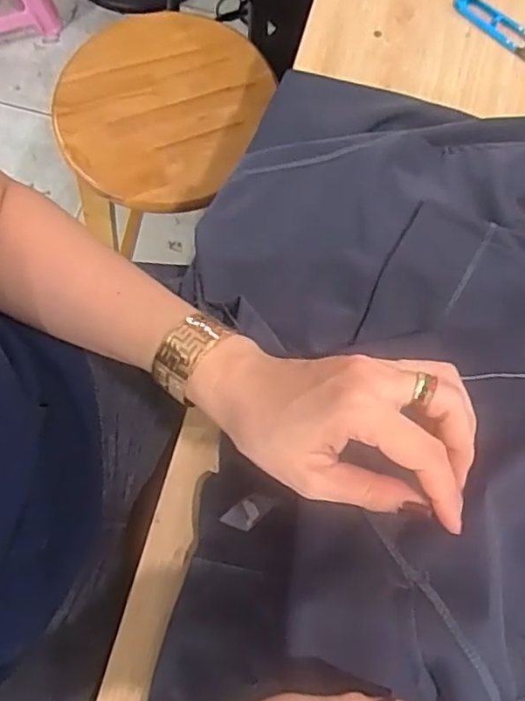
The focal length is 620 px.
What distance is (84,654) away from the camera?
1.569ft

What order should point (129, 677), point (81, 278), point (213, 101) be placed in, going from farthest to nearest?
point (213, 101) > point (129, 677) > point (81, 278)

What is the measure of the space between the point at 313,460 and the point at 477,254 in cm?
27.5

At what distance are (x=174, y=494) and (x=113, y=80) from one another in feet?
1.76

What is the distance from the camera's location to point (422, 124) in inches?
21.91

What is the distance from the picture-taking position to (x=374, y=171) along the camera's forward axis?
539 millimetres

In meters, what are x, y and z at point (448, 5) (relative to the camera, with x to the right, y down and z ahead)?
(0.189, -0.351, 0.615)

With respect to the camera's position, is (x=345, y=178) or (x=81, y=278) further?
(x=345, y=178)

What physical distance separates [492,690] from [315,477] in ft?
0.40

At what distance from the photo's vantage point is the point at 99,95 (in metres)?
0.76

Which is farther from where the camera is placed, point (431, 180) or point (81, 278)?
point (431, 180)

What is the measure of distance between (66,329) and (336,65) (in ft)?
1.29

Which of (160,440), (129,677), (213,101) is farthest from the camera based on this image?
(213,101)

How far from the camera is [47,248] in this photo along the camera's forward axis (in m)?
0.36

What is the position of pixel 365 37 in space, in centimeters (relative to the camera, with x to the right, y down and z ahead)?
(10.2, -31.2, 60.3)

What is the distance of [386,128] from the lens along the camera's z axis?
55.2 centimetres

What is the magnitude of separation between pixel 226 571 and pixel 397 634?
0.16 m

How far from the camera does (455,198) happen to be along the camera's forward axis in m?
0.54

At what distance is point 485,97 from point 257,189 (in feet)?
0.82

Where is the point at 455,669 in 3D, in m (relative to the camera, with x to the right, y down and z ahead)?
(0.088, 0.145, 0.292)

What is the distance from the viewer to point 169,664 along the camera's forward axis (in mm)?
445

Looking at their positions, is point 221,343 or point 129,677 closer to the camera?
point 221,343

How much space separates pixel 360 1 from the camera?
612 mm
